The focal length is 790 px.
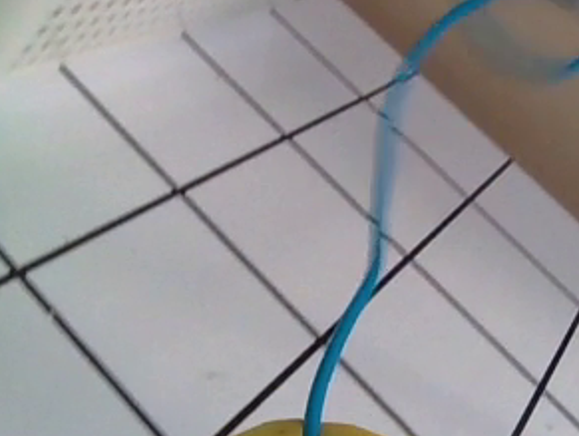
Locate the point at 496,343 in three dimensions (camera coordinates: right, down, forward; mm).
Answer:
(115, 69, 440)

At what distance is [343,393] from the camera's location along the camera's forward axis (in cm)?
35.7

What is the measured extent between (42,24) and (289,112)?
187 millimetres

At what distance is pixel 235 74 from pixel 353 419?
22.7 cm

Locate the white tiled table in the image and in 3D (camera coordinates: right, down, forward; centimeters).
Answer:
(154, 295), at (-5.8, 3.3, 33.8)

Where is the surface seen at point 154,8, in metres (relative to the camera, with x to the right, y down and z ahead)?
(-0.069, -0.106, 0.395)

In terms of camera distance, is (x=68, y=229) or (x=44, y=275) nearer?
(x=44, y=275)

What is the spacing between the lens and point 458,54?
65.6 cm

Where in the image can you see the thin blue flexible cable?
[349, 313]

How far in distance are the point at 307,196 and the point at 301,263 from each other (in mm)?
53

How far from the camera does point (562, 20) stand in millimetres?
609

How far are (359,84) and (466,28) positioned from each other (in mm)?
149

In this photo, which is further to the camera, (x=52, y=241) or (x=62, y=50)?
(x=62, y=50)

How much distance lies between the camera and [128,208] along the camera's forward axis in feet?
1.190

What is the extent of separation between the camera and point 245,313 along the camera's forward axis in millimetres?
359

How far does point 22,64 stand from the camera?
1.181 feet

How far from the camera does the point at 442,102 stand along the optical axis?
0.601m

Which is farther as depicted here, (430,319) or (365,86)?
(365,86)

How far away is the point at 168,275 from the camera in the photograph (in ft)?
1.145
